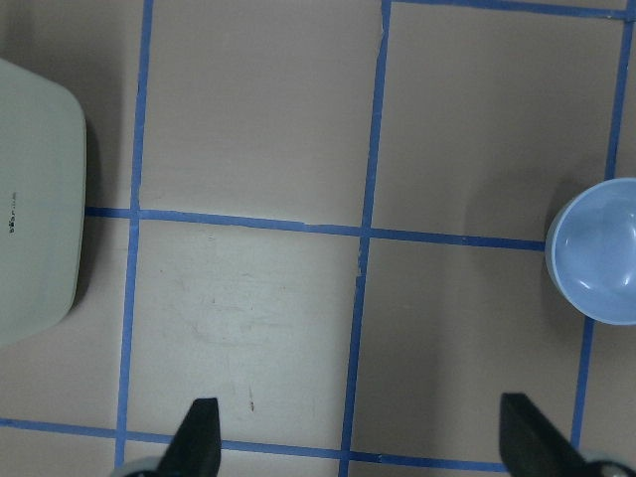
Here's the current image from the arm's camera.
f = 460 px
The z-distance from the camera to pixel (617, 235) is 45.8 centimetres.
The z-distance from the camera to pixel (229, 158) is 47.5 centimetres.
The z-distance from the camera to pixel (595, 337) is 47.9 centimetres.
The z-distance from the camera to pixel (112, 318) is 48.7 centimetres.
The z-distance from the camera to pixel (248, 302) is 48.3 centimetres.
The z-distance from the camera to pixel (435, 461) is 49.0 centimetres.
